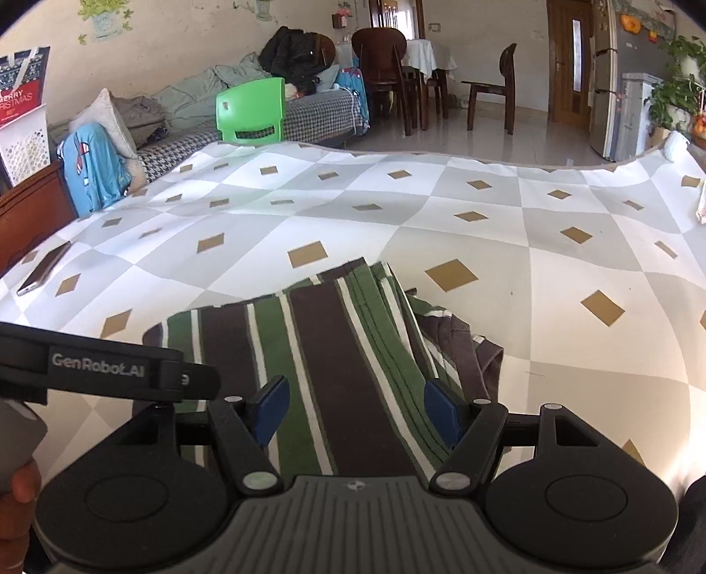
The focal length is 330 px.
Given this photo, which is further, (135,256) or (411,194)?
(411,194)

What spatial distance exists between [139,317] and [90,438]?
0.540ft

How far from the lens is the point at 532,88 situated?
3180mm

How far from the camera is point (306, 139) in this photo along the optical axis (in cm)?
147.0

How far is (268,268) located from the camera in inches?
14.85

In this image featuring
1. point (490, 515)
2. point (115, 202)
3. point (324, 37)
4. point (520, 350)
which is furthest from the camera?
point (324, 37)

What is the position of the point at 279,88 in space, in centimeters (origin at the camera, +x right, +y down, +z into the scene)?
(-24.0, -69.0, 85.0)

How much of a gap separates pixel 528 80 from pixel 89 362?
193.01 inches

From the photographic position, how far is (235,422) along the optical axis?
79mm

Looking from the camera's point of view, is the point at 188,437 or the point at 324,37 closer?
the point at 188,437

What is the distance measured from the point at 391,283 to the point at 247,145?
96.4cm

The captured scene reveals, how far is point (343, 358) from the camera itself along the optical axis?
23.6cm

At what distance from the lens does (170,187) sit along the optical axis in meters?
0.767

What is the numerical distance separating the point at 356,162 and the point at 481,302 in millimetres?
626

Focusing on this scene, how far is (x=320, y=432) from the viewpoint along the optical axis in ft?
0.639

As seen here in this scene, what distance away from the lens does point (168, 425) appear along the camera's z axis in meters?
0.073

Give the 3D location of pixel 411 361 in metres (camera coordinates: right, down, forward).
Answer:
(0.039, 0.038, 0.224)

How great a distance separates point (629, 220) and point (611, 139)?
7.347 ft

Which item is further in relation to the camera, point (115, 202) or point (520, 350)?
point (115, 202)

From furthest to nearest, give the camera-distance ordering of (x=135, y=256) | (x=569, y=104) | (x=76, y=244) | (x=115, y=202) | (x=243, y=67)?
(x=569, y=104), (x=243, y=67), (x=115, y=202), (x=76, y=244), (x=135, y=256)

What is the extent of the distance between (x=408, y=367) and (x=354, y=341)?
0.151 feet

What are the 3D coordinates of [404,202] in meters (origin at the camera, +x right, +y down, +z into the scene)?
(0.085, -0.180, 0.546)

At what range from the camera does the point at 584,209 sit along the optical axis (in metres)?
0.461
